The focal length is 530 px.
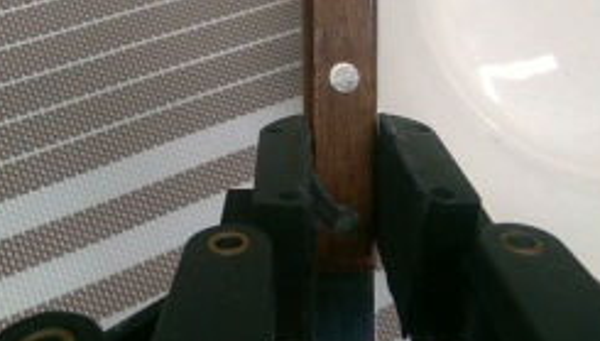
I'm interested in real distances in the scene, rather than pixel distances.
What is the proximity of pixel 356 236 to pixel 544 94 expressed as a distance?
14.6cm

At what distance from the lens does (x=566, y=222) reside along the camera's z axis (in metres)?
0.172

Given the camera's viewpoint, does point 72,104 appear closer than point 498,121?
Yes

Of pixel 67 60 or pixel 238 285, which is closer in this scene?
pixel 238 285

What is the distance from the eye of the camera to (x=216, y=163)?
183mm

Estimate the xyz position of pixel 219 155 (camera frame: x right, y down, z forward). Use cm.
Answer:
(-2.8, -0.5, 18.3)

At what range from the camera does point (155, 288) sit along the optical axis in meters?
0.170

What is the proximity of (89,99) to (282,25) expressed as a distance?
7.5cm

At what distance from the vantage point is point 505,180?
0.569ft

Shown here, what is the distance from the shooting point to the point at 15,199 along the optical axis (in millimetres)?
167

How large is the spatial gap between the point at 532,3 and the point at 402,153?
16.8 centimetres

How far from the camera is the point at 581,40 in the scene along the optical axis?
217 millimetres

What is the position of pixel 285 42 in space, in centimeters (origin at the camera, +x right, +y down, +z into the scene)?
(-0.6, -4.8, 19.9)

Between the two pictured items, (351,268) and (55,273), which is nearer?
(351,268)

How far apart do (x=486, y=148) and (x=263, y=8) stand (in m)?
0.096

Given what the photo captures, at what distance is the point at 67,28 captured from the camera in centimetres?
18.4

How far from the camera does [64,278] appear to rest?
16.5 centimetres

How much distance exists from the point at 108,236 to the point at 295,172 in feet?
0.359

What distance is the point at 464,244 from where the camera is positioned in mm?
76

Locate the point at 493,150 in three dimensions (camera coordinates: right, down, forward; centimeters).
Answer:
(6.5, -0.7, 18.0)

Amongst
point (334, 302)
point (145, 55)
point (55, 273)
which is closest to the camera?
point (334, 302)

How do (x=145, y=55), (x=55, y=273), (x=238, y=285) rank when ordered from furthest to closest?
(x=145, y=55)
(x=55, y=273)
(x=238, y=285)
